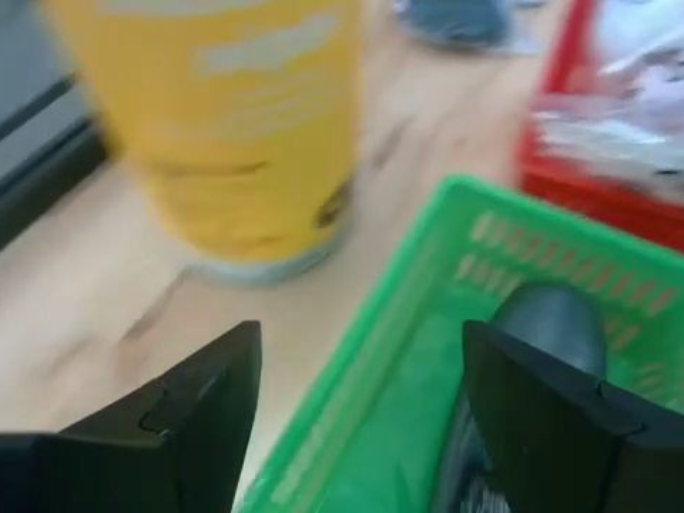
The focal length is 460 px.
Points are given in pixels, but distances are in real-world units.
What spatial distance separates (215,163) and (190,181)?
1.7 centimetres

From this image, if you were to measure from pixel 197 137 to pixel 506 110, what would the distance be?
0.220 meters

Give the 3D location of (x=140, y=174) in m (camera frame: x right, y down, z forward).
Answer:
(-0.081, -0.033, 0.181)

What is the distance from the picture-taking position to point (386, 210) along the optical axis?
25.3 cm

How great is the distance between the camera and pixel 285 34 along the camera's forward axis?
12.7 centimetres

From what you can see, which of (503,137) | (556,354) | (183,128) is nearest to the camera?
(183,128)

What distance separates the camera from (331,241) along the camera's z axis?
0.224 meters

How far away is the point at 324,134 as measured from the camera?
0.165 metres

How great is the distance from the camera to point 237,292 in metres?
0.225

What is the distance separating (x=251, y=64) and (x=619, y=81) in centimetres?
20.2

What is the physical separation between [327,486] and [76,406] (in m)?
0.114

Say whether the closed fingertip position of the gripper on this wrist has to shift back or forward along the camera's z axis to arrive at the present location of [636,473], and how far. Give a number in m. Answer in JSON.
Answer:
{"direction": "back", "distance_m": 0.053}

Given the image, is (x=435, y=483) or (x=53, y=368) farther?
(x=53, y=368)

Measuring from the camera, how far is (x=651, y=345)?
187 millimetres

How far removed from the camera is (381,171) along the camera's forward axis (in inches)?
10.58

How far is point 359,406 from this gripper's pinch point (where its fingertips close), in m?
0.073

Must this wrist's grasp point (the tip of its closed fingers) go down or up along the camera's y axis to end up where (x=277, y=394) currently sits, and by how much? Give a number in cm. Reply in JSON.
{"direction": "down", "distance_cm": 3.9}

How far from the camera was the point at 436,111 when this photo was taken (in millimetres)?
298

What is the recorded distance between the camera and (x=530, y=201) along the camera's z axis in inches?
7.11

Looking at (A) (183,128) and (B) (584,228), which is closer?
(A) (183,128)

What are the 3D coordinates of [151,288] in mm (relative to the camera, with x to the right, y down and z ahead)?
(-95, 16, 226)

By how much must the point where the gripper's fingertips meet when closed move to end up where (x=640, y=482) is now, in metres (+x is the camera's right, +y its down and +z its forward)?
(0.030, 0.007, -0.054)

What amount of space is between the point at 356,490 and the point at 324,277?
0.098 meters

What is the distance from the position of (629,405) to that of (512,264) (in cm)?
13.9

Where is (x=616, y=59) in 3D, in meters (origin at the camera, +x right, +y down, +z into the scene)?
(0.137, -0.099, 0.234)

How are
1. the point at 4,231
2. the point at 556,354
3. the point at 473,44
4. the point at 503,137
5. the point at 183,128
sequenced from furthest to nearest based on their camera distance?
the point at 473,44 > the point at 503,137 > the point at 4,231 > the point at 556,354 > the point at 183,128
